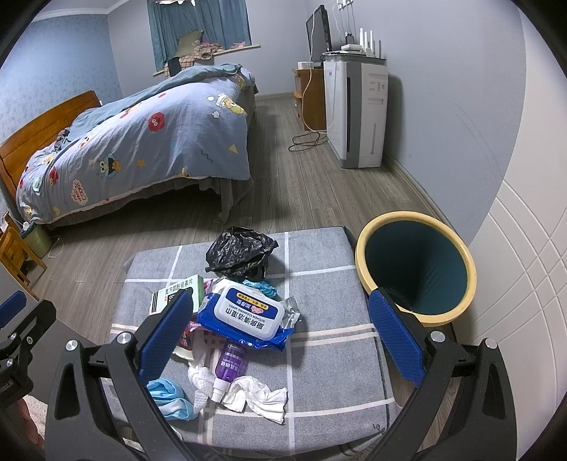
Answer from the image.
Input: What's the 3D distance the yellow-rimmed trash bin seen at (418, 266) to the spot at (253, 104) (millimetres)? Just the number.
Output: 2078
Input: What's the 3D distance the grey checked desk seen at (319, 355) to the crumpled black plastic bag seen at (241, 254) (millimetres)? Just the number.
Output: 218
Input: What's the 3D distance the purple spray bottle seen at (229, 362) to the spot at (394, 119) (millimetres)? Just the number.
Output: 1183
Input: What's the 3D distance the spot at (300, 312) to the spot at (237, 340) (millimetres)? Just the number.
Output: 112
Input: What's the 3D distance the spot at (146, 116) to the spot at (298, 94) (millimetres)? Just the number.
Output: 1309
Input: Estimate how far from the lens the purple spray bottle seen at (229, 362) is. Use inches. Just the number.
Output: 10.3
